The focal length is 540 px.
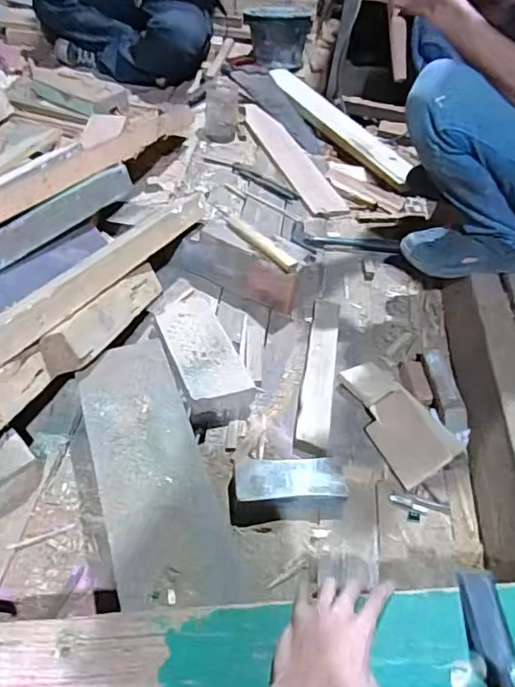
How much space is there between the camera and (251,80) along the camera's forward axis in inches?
76.14

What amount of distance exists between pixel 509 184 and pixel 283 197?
708 mm

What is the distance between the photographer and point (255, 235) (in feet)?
3.56

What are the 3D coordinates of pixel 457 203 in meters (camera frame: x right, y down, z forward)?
(0.370, -0.258, 0.996)

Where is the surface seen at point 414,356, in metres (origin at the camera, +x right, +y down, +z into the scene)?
(0.313, 0.027, 1.076)

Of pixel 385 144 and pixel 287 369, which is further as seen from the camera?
pixel 385 144

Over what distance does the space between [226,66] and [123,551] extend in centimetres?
189.5

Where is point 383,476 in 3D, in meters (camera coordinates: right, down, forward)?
(0.200, 0.212, 0.859)

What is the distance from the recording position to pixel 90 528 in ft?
2.51

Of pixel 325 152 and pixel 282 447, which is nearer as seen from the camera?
pixel 282 447

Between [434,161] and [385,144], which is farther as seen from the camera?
[385,144]

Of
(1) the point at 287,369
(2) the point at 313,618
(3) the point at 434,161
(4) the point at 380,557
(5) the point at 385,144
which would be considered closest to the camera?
(2) the point at 313,618

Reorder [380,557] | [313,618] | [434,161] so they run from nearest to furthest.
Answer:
[313,618] < [380,557] < [434,161]

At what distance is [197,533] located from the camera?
0.68 metres

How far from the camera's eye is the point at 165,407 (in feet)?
2.70

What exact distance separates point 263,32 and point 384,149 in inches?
28.38

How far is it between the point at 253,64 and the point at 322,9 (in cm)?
75.7

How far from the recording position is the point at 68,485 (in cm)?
80.9

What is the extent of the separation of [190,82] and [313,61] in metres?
0.54

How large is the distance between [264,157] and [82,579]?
1327 mm

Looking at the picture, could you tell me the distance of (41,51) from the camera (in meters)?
2.15

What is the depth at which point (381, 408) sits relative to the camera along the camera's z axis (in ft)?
3.04

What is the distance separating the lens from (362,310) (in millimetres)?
1177
